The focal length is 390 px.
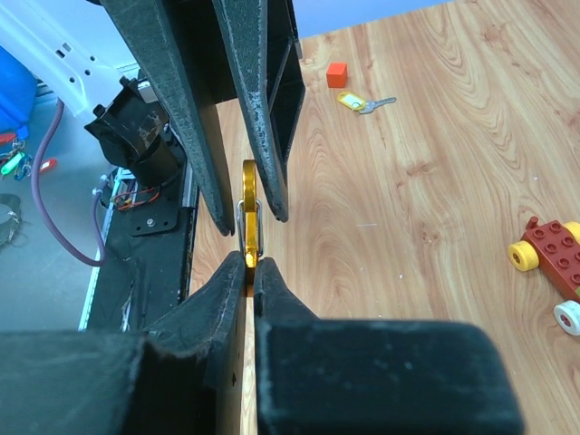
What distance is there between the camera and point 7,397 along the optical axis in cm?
3.0

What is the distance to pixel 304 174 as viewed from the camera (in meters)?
0.507

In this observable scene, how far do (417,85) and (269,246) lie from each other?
0.307 m

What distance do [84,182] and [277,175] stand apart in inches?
22.17

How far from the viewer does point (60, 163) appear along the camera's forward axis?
633mm

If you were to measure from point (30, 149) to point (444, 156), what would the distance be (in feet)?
2.246

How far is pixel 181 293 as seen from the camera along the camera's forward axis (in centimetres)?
45.6

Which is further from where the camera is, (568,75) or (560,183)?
(568,75)

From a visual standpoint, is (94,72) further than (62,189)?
No

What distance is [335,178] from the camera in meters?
0.491

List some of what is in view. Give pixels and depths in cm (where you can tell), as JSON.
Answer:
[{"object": "gold keyring", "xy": [250, 213]}, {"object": "yellow-headed key", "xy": [363, 101], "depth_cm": 54.8}, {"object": "small orange cube", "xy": [335, 74], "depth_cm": 56.4}]

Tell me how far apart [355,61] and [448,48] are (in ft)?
0.432

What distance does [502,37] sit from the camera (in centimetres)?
55.8

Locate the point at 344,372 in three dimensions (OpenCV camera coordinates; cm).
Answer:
(0.4, 1.3, 3.2)

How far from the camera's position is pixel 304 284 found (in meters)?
0.424

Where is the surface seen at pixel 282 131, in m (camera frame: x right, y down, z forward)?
(-0.003, -0.036, 0.163)

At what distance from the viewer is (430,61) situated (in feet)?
1.855

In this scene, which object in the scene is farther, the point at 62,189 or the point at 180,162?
the point at 62,189
